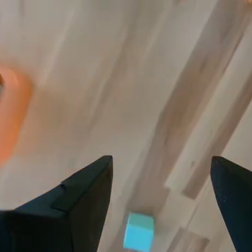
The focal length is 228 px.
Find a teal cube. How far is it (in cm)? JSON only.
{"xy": [138, 231], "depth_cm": 25.8}
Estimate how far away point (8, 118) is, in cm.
24.9
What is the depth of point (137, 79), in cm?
25.9
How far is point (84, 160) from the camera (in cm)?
27.4
